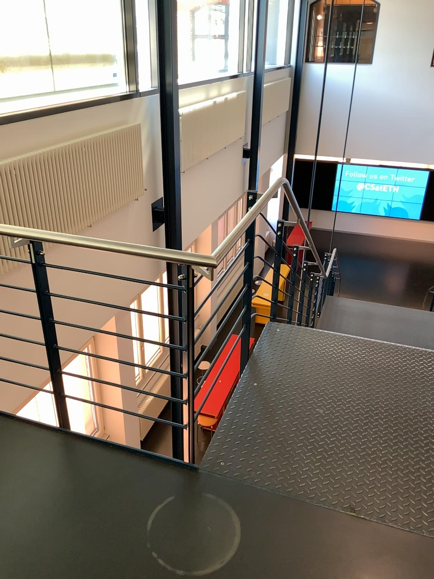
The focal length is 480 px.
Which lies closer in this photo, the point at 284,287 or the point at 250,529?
the point at 250,529

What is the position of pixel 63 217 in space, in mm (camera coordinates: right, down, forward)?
(-1246, -538, 3918)

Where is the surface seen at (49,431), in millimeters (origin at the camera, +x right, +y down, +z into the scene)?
(-765, 684, 2211)

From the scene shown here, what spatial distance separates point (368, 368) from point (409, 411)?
0.37m

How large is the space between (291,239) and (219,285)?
1835 mm

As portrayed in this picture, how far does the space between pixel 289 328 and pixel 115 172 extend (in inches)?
103

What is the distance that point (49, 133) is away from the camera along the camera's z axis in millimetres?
3758

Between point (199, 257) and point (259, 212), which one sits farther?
point (259, 212)

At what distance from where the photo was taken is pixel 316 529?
70.0 inches

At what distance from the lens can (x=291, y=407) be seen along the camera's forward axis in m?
2.39

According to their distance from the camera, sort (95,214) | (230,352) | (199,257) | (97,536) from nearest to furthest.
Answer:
(199,257)
(97,536)
(230,352)
(95,214)

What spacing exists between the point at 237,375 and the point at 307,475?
70 centimetres

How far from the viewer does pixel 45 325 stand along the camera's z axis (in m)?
2.12

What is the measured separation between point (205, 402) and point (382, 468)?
0.80 meters

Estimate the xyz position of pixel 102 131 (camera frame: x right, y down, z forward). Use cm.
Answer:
(-104, -139, 439)

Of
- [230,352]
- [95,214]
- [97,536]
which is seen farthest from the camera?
[95,214]

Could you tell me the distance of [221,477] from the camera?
200 cm

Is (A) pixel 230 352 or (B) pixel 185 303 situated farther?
(A) pixel 230 352

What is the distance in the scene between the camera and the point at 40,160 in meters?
3.56

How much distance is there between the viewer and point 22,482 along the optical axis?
196 cm

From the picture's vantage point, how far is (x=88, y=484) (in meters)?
1.95

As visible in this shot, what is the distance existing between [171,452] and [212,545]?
18.1 inches

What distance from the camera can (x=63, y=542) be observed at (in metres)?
1.72
